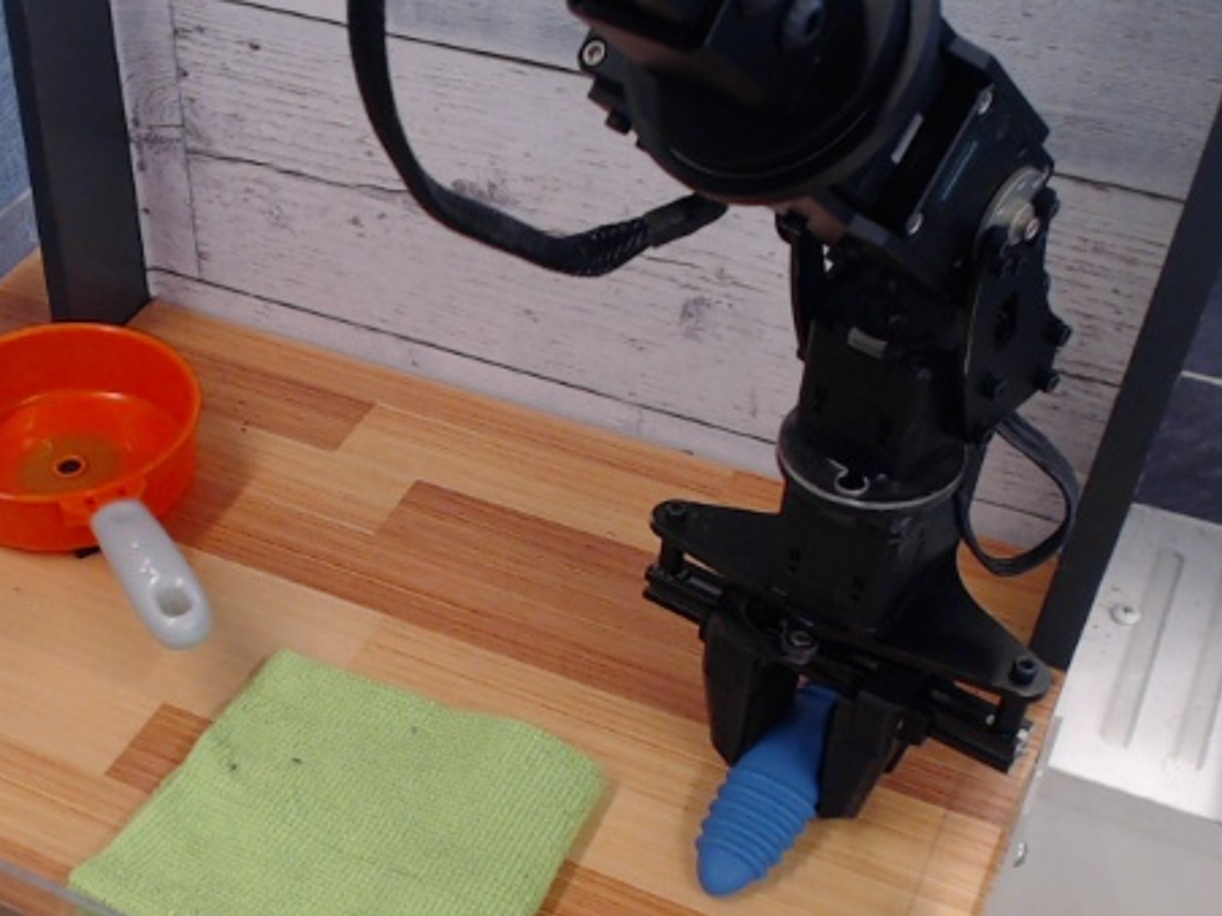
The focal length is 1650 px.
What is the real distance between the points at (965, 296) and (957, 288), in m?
0.006
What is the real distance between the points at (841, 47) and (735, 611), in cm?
19.0
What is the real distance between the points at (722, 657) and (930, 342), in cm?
10.8
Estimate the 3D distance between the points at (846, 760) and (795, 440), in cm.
8.9
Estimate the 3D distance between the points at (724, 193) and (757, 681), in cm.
18.6
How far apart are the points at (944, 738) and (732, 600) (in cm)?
6.0
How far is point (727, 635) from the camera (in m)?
0.41
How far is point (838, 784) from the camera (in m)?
0.42
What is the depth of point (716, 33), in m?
0.22
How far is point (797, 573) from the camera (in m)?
0.38
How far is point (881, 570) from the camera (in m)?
0.37
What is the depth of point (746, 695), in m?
0.42
